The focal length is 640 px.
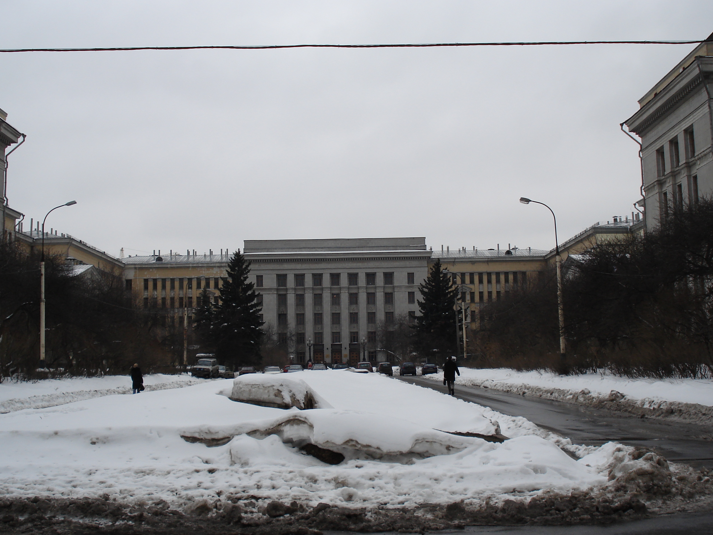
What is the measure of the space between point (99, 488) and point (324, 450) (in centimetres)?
292

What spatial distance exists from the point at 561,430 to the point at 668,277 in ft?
48.2

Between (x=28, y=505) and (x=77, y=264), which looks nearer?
(x=28, y=505)

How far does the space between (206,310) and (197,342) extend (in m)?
3.98

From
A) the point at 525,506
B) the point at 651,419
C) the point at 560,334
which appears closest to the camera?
the point at 525,506

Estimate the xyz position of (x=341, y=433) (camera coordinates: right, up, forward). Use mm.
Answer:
(-207, -2323, 9038)

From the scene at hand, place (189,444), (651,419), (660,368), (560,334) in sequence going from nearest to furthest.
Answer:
(189,444)
(651,419)
(660,368)
(560,334)

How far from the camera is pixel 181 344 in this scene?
6672cm

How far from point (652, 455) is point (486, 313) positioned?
54.5m

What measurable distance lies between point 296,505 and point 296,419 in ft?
8.13

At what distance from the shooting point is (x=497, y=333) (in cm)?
5613

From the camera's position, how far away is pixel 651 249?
96.8ft

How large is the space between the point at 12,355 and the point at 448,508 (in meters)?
29.2

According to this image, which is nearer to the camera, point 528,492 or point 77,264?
point 528,492

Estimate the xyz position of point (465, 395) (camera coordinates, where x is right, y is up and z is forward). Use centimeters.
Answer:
(460, -539, 2723)

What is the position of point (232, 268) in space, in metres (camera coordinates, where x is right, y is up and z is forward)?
(-14.85, -0.12, 76.80)

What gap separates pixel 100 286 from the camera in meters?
49.4

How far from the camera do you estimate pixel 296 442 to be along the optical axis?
9175 millimetres

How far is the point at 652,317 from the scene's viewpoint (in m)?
27.3

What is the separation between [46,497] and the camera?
7329 millimetres

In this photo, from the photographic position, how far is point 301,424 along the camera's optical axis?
9.33 m

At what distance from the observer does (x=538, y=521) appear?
662 cm

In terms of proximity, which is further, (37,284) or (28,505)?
(37,284)
